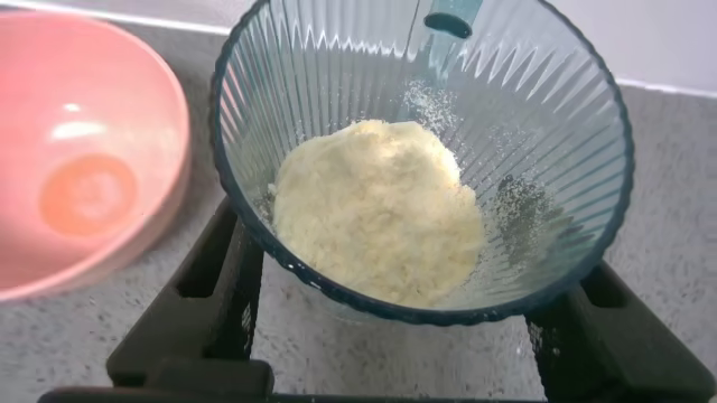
* **lens-to-surface at (x=577, y=355) distance:** 0.075 metres
* **the surface at (x=404, y=387) distance to camera:** 0.214 metres
* **depth reading for the surface at (x=278, y=305):** 0.221 metres
* **larger camera distance the surface at (x=64, y=213) or the surface at (x=191, y=315):** the surface at (x=64, y=213)
* **distance from the surface at (x=577, y=355) to the surface at (x=278, y=305):** 0.175 metres
* **est. distance the surface at (x=191, y=315) to the surface at (x=64, y=213):** 0.203 metres
